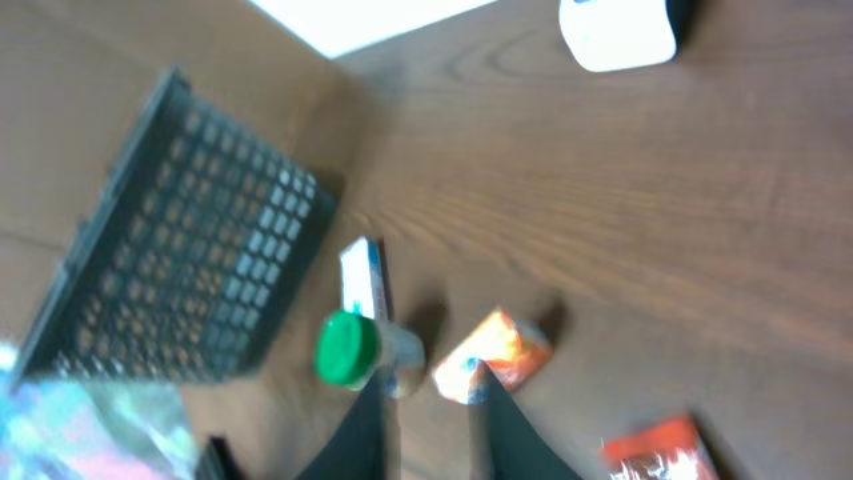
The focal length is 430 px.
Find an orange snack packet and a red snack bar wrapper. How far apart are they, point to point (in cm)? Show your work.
Orange snack packet: pixel (504, 344), depth ≈ 30.5 cm
Red snack bar wrapper: pixel (656, 454), depth ≈ 24.7 cm
Gap in the image plane ≈ 9.1 cm
Depth gap = 30.5 - 24.7 = 5.8 cm
Straight-line distance = √(gap in the image plane² + depth gap²) = √(9.1² + 5.8²) = 10.8 cm
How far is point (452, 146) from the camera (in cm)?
51.8
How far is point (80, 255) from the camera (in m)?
0.461
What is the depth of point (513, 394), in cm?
33.9
